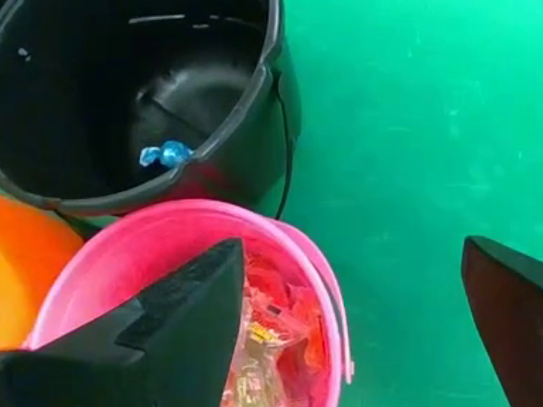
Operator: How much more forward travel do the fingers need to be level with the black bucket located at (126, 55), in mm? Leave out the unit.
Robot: 247
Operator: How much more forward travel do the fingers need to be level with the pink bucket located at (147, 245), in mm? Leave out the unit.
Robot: 115
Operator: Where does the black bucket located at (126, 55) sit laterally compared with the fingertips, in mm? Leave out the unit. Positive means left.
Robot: 150
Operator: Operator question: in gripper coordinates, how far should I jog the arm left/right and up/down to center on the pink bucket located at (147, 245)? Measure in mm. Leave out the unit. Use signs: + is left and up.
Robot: 99, -61
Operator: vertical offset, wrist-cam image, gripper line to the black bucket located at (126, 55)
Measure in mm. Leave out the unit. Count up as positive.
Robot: 22
